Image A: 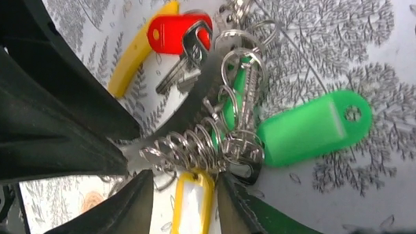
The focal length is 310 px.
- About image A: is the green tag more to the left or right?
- right
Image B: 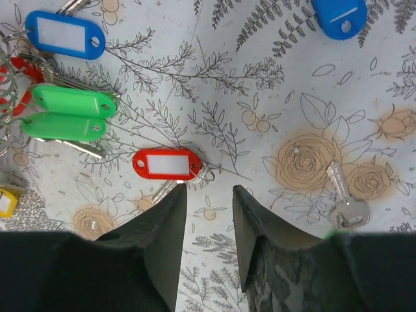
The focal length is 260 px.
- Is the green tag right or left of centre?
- left
